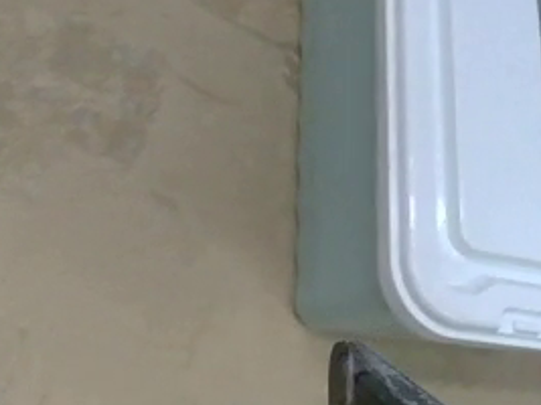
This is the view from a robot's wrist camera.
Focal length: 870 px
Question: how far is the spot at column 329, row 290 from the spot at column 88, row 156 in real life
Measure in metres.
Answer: Roughly 0.159 metres.

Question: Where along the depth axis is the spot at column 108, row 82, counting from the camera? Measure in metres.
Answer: About 0.523 metres from the camera.

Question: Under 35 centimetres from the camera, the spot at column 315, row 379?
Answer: no

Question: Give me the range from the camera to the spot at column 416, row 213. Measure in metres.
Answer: About 0.403 metres.

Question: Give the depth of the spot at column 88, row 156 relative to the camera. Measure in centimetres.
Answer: Its depth is about 50.5 centimetres.

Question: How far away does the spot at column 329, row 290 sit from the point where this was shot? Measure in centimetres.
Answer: Maybe 48.1 centimetres.

